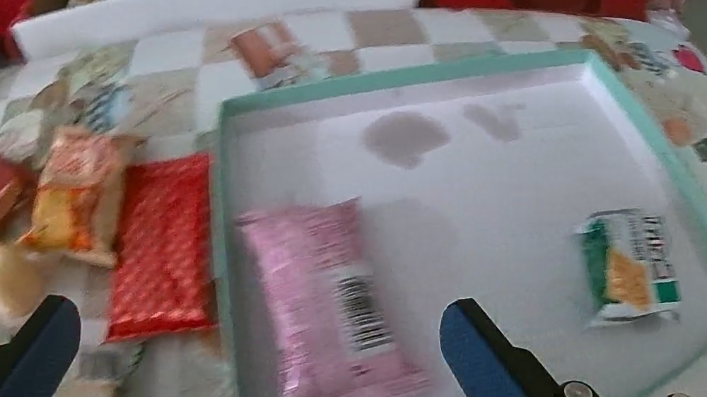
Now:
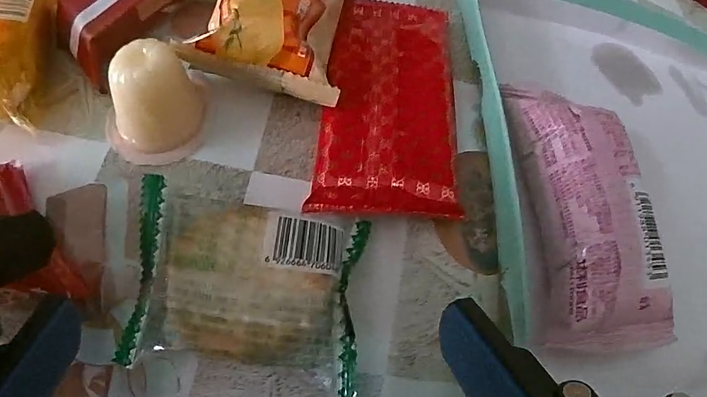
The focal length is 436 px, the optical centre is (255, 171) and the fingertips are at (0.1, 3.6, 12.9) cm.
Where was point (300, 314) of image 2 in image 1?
out of view
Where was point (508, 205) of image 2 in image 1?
[226, 318]
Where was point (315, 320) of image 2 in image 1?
out of view
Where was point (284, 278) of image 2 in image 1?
[85, 389]
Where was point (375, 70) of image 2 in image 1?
[149, 226]
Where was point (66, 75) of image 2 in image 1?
out of view
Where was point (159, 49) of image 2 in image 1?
[0, 251]
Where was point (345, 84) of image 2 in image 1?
[127, 244]
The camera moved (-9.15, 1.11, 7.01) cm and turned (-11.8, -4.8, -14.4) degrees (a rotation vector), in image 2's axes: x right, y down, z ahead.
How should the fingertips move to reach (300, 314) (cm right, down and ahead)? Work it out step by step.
In image 1: out of view, so can't triangulate
Estimated depth ~ 12.3 cm
Right of the camera ~ 1.3 cm
Down from the camera ~ 4.2 cm
From the fingertips = (right, down, depth) - fingertips = (1.3, 4.2, 12.3) - (0.1, 3.6, 12.9) = (1.2, 0.6, -0.6) cm
Between the fingers? yes
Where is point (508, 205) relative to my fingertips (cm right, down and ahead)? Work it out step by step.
In image 1: (226, 318)
Lens distortion: too large to triangulate
Estimated depth ~ 12.8 cm
Right of the camera ~ 8.5 cm
Down from the camera ~ 1.1 cm
From the fingertips = (right, down, depth) - fingertips = (8.5, 1.1, 12.8) - (0.1, 3.6, 12.9) = (8.4, -2.5, -0.1) cm
Between the fingers? no
